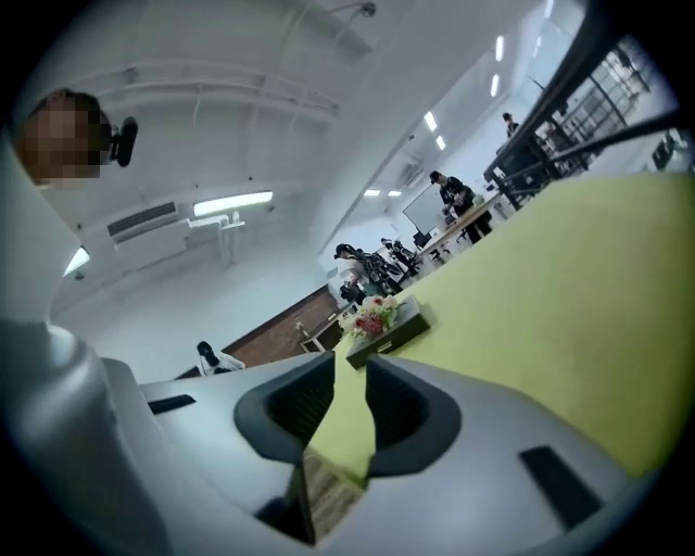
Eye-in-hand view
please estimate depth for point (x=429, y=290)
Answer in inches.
22.7
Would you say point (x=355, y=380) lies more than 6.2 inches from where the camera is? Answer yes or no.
yes
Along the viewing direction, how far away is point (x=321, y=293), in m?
3.687
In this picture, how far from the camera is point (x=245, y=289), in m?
2.851
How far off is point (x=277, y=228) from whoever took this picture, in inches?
140.6
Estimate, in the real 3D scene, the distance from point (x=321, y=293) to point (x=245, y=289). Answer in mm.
1607
